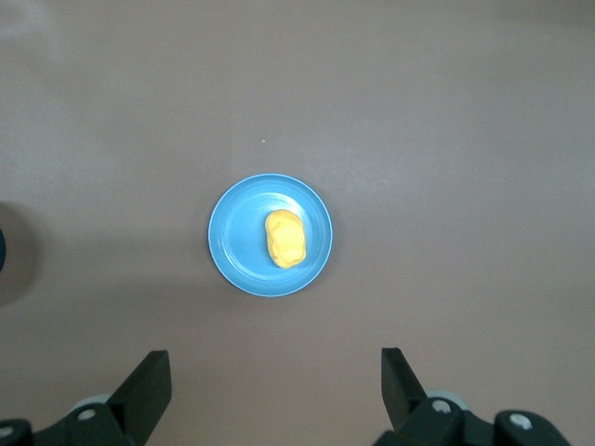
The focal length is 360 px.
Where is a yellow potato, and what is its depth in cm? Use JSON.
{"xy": [285, 236], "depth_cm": 54.8}
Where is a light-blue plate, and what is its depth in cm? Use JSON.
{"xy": [243, 259], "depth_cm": 59.1}
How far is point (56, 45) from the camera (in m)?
0.561
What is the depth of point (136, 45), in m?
0.566
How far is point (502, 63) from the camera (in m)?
0.593
